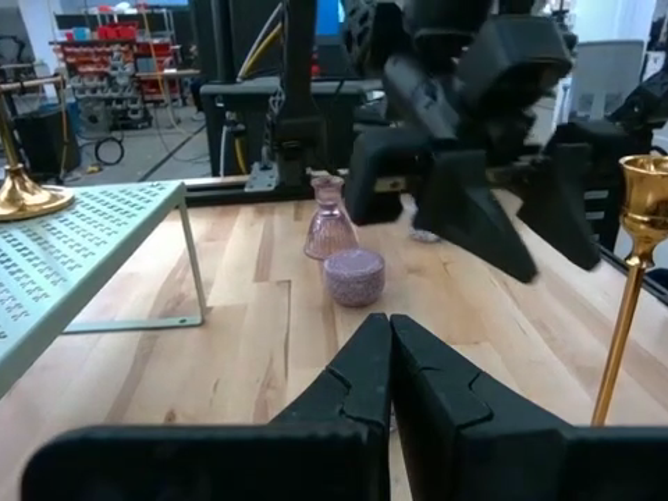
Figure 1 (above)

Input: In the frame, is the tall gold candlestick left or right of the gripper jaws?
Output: left
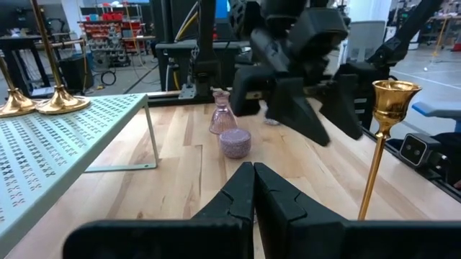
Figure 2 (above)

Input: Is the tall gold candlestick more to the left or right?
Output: left
